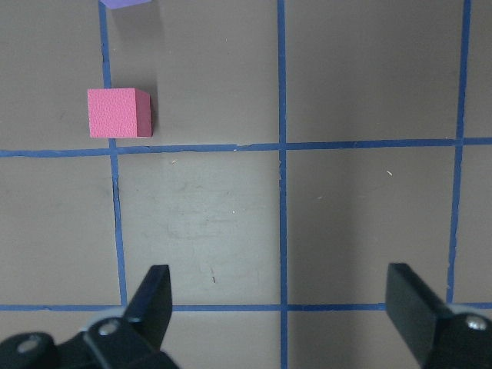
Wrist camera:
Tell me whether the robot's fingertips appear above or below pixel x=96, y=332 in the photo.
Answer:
Above.
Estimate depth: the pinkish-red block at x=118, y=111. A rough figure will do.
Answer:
Roughly 0.44 meters.
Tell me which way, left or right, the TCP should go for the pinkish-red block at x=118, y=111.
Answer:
Left.
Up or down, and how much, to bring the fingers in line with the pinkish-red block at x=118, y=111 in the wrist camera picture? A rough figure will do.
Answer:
Up: 0.07 meters.
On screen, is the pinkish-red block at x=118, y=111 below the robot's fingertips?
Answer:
No.
